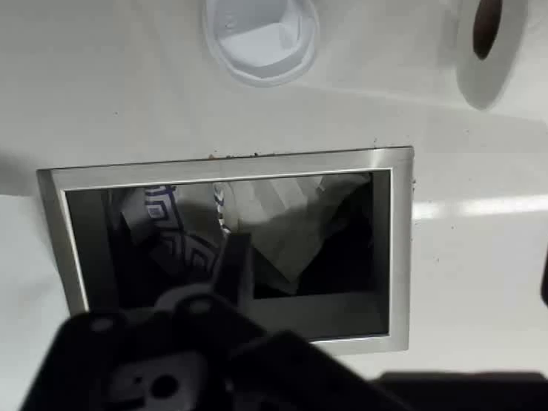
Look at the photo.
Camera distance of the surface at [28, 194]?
The surface at [28, 194] sits about 42.1 centimeters away.
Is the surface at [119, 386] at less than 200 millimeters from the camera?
Yes
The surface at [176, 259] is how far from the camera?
It's about 66.2 centimeters away.
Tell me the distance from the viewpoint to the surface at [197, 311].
11.4 centimeters or so.
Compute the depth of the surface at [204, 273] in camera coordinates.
Around 65.9 centimeters.
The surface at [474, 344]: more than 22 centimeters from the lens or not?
Yes
